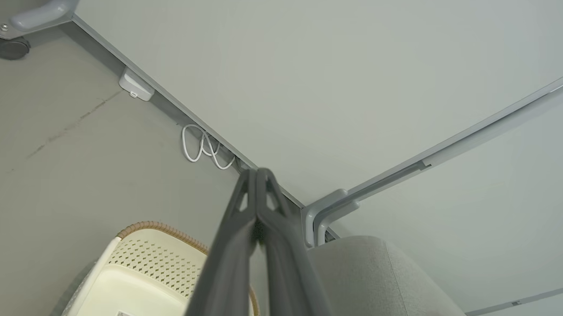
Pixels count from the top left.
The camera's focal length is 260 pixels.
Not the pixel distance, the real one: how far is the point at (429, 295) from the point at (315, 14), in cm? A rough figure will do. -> Approximately 70 cm
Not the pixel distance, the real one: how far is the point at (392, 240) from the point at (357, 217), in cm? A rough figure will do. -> Approximately 21 cm
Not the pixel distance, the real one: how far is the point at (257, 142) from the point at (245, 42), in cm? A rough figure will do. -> Approximately 30 cm
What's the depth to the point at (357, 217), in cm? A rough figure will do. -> Approximately 103 cm
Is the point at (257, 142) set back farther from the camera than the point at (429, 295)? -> Yep
